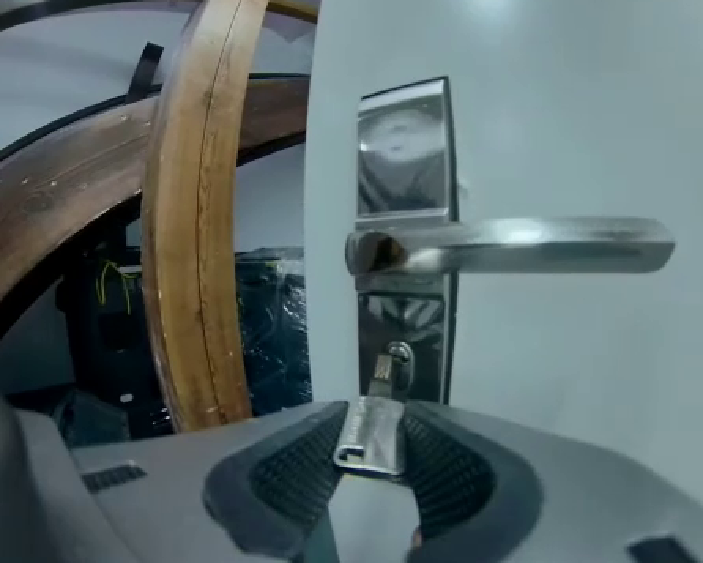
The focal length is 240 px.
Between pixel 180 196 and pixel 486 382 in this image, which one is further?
pixel 180 196

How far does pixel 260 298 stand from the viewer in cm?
88.3

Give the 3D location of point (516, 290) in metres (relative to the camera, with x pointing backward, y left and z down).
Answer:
(-0.118, -0.094, 0.005)

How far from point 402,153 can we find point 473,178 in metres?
0.049

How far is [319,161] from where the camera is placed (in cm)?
18.6

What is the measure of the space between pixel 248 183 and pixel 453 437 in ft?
9.092

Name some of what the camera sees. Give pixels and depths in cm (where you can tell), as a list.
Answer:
- keyhole (396,358)
- small silver key (372,434): 9.4 cm
- handle (533,249)

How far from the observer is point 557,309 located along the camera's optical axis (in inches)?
4.16

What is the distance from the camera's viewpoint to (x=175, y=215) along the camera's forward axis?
13.74 inches

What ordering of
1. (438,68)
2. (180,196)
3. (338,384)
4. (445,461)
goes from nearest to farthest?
(445,461) → (438,68) → (338,384) → (180,196)

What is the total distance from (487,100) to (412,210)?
3.47 inches

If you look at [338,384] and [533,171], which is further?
[338,384]

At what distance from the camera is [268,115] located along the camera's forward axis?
641 millimetres

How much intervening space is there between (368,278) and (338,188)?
0.245 ft

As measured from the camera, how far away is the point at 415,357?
14.8 centimetres

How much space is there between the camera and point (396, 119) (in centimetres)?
14.3

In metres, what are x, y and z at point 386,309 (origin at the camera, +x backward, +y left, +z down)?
(-0.157, -0.024, 0.019)

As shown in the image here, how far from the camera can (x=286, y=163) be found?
2.163 metres
